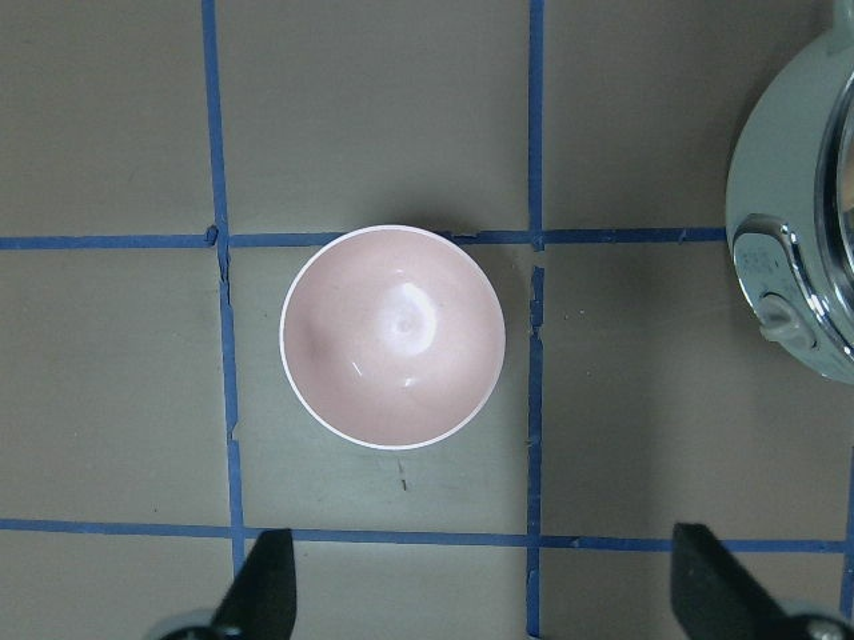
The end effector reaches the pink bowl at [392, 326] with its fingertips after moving 0.041 m left, 0.022 m up and 0.310 m forward.
